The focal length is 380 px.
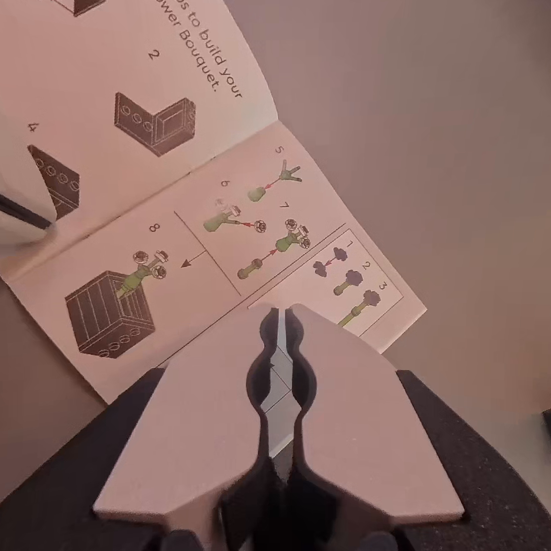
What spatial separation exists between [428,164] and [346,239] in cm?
5.9

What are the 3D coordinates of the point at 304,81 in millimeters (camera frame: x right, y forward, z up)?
(13, 184, 82)

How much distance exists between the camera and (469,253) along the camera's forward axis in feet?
0.585

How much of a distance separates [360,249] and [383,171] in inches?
1.57

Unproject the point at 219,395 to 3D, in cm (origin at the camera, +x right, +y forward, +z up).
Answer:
(-1.3, 8.5, -2.8)

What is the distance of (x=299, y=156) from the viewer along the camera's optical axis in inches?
6.76

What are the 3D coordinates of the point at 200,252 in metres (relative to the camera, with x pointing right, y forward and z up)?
(-0.028, 0.149, 0.007)

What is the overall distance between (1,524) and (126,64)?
16.1cm

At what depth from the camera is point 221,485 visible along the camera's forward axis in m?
0.064

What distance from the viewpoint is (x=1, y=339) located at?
124mm

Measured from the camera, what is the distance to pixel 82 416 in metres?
0.122

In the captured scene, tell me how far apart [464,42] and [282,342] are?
185mm

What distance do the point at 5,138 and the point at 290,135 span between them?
0.102m

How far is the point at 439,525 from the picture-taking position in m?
0.057

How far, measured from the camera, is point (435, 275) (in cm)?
17.0

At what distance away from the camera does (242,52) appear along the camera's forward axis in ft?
0.586

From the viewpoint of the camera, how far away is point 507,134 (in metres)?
0.205
